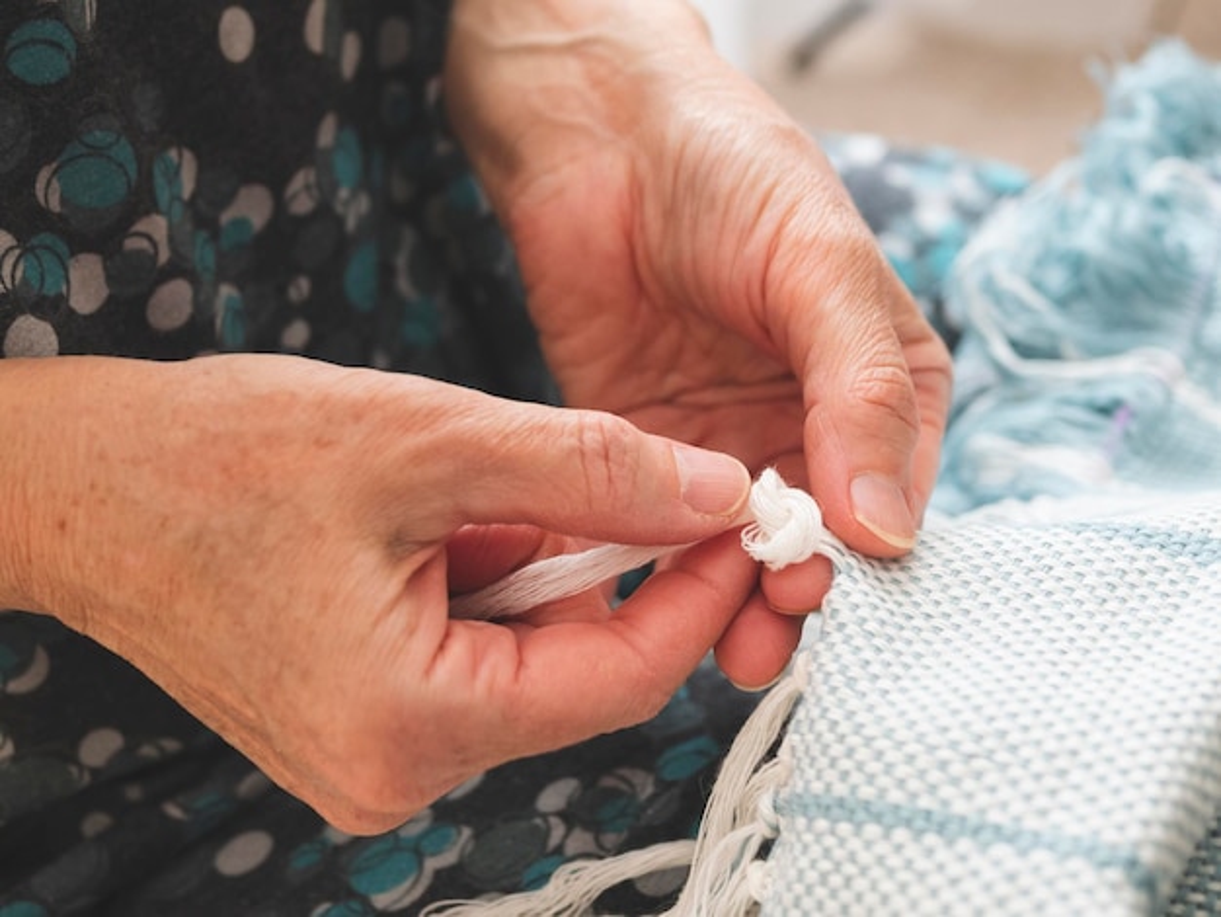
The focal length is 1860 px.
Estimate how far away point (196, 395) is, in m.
0.382
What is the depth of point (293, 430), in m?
0.375
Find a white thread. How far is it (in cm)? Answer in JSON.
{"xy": [605, 562], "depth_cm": 40.5}
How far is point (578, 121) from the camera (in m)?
0.519
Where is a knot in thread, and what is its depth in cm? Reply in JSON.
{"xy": [785, 525], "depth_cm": 39.8}
